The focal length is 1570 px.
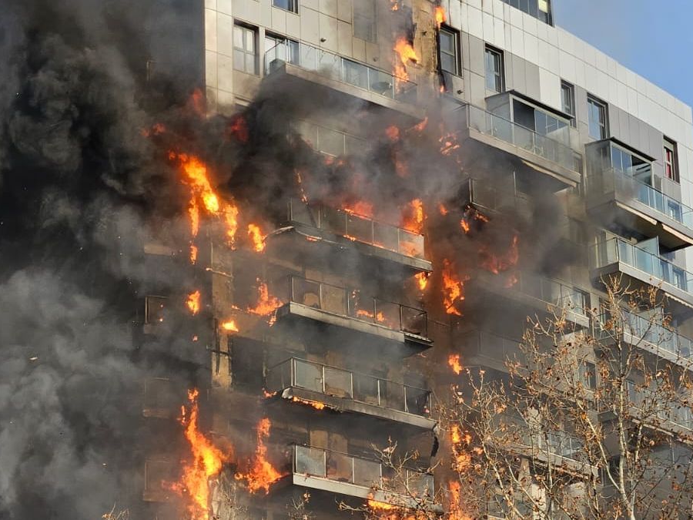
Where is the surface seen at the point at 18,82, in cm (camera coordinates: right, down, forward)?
(-1117, -603, 5346)

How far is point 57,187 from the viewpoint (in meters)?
51.8

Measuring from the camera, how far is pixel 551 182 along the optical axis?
58084mm

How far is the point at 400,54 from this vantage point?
55858 millimetres

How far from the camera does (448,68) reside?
57.5 metres

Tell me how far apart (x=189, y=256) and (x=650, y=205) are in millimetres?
20943

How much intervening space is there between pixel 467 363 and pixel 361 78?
10.5 metres

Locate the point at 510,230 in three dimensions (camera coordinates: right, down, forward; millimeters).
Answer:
(5966, -1067, 57417)

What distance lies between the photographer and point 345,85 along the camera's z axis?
5156 cm

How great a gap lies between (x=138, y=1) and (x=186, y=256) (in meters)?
9.73

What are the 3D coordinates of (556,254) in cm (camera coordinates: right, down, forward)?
(791, -20, 5937)

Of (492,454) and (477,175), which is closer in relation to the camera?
(492,454)

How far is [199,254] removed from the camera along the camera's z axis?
49.1 meters

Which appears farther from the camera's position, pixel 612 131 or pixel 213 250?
pixel 612 131

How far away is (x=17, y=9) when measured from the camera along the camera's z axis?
5420 centimetres

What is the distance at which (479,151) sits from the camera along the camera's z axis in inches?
2197

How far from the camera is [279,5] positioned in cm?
5252

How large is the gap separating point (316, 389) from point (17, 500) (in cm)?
984

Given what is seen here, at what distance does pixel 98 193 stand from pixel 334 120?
819cm

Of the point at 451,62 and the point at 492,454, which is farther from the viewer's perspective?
the point at 451,62

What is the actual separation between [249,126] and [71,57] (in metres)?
6.66
